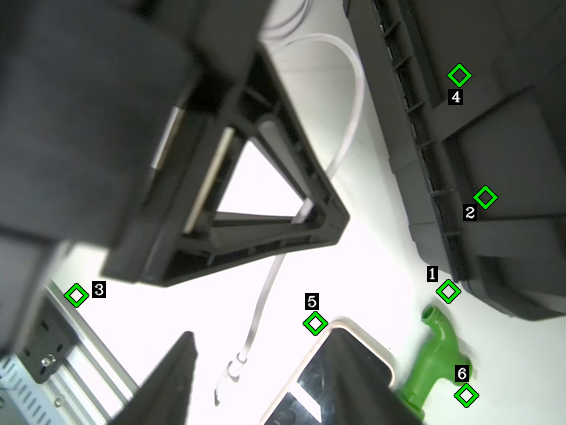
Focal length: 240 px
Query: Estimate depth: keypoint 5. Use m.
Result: About 0.268 metres.
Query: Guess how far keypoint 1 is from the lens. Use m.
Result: That's 0.262 metres.
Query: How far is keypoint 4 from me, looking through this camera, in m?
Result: I'd say 0.143 metres.
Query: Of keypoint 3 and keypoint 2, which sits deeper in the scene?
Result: I think keypoint 3.
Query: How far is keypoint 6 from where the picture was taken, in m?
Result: That's 0.253 metres.
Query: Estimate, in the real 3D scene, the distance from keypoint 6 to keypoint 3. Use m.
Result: Somewhere around 0.458 metres.
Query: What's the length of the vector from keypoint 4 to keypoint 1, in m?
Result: It's about 0.201 metres.
